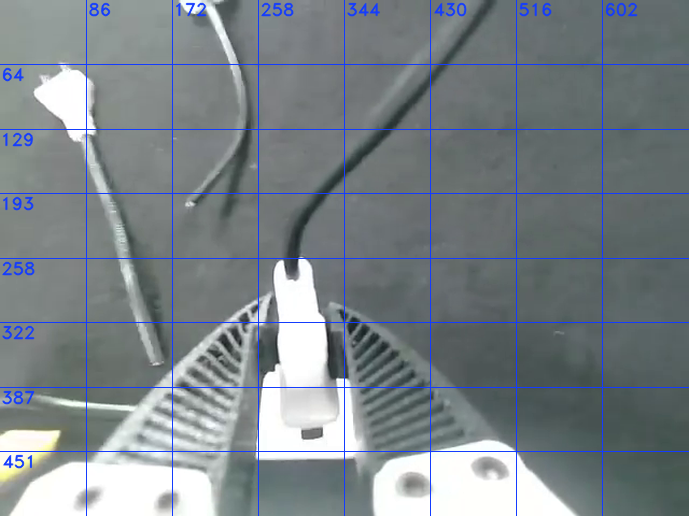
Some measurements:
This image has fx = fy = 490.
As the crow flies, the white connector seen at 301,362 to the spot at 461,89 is 13.5 centimeters.
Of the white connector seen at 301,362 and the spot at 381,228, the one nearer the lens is the white connector seen at 301,362.
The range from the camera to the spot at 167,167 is 22.2 centimeters.
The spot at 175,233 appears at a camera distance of 20.5 centimeters.
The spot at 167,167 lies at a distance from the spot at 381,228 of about 10.6 centimeters.
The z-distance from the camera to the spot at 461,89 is 19.8 centimeters.
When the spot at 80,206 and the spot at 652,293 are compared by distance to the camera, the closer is the spot at 652,293.
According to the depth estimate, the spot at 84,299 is 20.4 centimeters from the camera.
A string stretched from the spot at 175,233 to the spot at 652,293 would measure 17.4 centimeters.
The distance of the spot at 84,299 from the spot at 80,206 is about 4.9 centimeters.
